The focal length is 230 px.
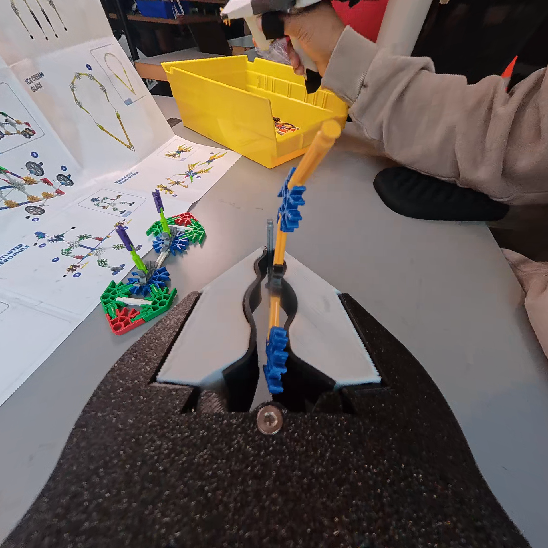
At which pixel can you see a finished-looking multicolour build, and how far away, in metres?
[148, 275], 0.223 metres

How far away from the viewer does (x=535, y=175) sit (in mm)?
276

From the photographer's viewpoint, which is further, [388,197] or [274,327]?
[388,197]

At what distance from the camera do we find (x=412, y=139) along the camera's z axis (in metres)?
0.333

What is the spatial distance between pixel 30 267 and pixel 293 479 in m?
0.321

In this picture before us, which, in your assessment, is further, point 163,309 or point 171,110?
point 171,110

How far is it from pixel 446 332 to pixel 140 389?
9.73 inches

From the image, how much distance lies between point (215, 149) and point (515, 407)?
0.522 metres

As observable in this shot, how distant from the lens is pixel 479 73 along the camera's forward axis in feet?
2.800

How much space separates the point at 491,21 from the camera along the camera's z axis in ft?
2.726

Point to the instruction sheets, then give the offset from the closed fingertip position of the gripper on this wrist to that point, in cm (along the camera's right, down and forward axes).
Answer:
(74, 193), offset (-27.5, -9.7, 16.4)

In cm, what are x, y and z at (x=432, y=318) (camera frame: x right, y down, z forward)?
(15.3, 4.3, 22.1)

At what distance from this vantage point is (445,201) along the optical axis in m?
0.320

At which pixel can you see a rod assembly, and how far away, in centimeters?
(289, 213), 9.0 centimeters

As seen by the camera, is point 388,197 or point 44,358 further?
point 388,197

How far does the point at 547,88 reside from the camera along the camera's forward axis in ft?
0.814

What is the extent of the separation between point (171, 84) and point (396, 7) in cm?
52.0

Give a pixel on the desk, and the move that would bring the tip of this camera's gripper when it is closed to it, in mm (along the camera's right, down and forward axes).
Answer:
[400,296], offset (130, 38, 83)

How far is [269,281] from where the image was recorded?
0.116 m

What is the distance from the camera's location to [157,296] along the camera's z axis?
8.40 inches

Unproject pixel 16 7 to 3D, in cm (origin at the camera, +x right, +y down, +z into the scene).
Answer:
(-27.6, -28.7, 24.7)
